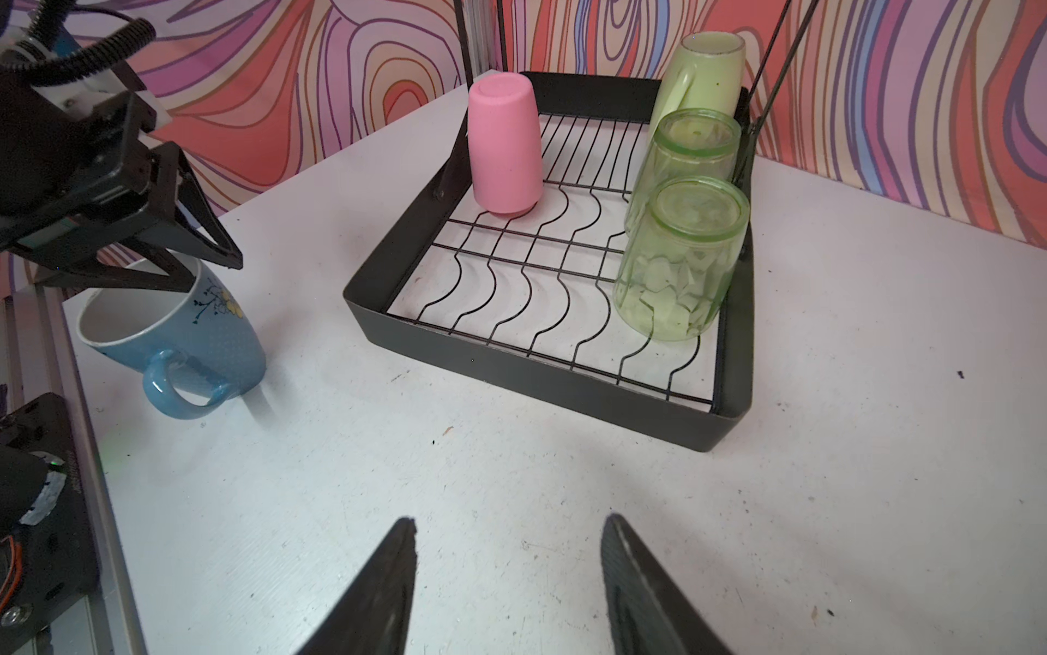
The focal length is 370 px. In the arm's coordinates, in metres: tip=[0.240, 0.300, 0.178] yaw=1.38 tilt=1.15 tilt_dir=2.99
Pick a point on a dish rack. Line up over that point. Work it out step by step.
Dish rack: pixel (538, 380)
Going straight down, the gripper lands at: (523, 598)
Gap right in the picture ≈ 0.017 m
Gap up in the picture ≈ 0.110 m
Picture right, in the arm's axes = (cos(yaw), sin(yaw)) = (cos(1.38), sin(1.38)) = (0.190, 0.982)
Picture up, in the arm's axes = (-sin(yaw), cos(yaw)) = (-0.982, 0.190)
Move = gap right * picture right + gap up * picture up = 0.017 * (0.190, 0.982) + 0.110 * (-0.982, 0.190) = (-0.105, 0.038) m
New position = tip + move = (0.240, 0.300) + (-0.105, 0.038) = (0.135, 0.338) m
Distance to move = sqrt((-0.105)^2 + 0.038^2) = 0.112 m
Lined up already (within 0.02 m)? 0.112 >= 0.02, so no
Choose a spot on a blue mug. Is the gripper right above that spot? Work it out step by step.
Blue mug: pixel (186, 334)
Going straight down, the gripper lands at: (523, 598)
Gap right in the picture ≈ -0.225 m
Gap up in the picture ≈ 0.139 m
Picture right, in the arm's axes = (cos(yaw), sin(yaw)) = (cos(1.38), sin(1.38)) = (0.190, 0.982)
Picture up, in the arm's axes = (-sin(yaw), cos(yaw)) = (-0.982, 0.190)
Move = gap right * picture right + gap up * picture up = -0.225 * (0.190, 0.982) + 0.139 * (-0.982, 0.190) = (-0.179, -0.195) m
New position = tip + move = (0.240, 0.300) + (-0.179, -0.195) = (0.061, 0.105) m
Distance to move = sqrt((-0.179)^2 + (-0.195)^2) = 0.265 m
Lined up (within 0.02 m)? 0.265 >= 0.02, so no
